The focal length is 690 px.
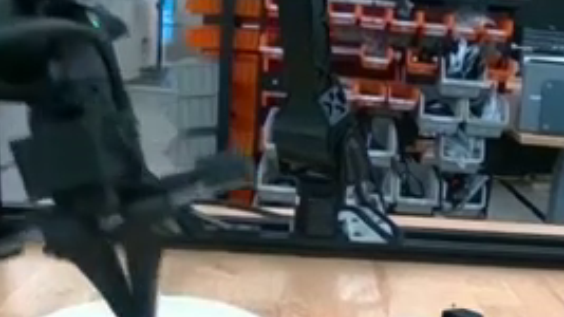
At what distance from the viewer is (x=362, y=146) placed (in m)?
0.760

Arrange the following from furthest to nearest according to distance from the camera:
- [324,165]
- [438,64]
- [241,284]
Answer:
[438,64] > [324,165] > [241,284]

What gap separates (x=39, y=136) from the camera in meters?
0.396

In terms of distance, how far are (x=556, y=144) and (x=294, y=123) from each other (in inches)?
67.61

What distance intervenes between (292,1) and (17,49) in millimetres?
332

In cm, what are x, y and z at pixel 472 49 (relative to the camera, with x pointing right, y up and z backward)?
(65.0, 36.9, -230.3)

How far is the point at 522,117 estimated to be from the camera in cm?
226.8

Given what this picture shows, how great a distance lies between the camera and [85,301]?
61.2 centimetres

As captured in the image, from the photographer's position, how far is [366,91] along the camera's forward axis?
2427 millimetres

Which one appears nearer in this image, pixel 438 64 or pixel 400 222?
pixel 400 222

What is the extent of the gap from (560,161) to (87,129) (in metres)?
2.400

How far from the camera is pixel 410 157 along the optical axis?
2.446 meters

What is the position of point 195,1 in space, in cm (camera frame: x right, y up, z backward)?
(-32.1, 59.9, -275.4)

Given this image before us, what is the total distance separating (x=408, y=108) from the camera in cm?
237.5

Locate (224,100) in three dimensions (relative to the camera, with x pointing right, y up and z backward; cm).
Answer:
(-21.2, 22.1, -274.9)

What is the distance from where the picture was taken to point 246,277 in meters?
0.683

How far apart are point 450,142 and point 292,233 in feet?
5.618

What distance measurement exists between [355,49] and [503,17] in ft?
1.709

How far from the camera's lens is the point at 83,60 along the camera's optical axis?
1.335 feet

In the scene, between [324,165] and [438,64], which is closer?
[324,165]

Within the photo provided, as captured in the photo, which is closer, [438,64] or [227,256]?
[227,256]

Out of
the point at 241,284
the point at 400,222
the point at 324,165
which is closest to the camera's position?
the point at 241,284

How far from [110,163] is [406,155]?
83.64 inches
